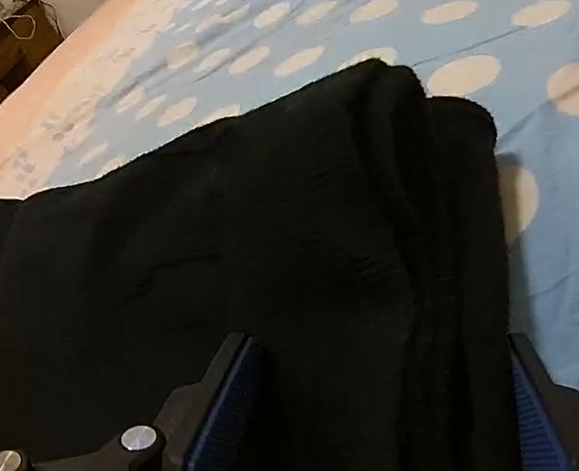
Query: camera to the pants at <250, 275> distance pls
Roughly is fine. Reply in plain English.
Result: In camera coordinates, the pants at <250, 275> has a depth of 5 inches.
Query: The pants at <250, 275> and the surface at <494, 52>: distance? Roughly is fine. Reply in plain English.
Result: The 3D distance between the pants at <250, 275> and the surface at <494, 52> comes to 6 inches.
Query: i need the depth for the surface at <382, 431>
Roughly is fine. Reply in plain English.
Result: The surface at <382, 431> is at a depth of 4 inches.
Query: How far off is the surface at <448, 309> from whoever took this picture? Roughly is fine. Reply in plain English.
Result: The range from the camera to the surface at <448, 309> is 4 inches.
